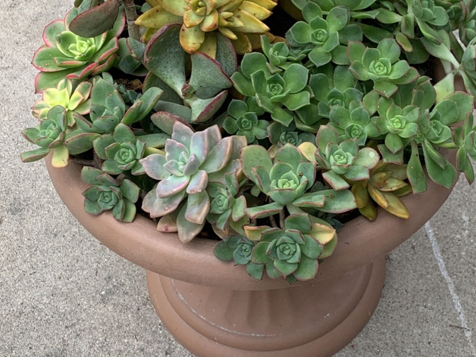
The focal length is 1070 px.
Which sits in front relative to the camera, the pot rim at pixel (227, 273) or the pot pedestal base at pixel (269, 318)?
In this photo, of the pot rim at pixel (227, 273) and the pot pedestal base at pixel (269, 318), the one closer to the camera is the pot rim.

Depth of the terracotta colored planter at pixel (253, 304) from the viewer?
The range from the camera to the terracotta colored planter at pixel (253, 304) is 985mm.

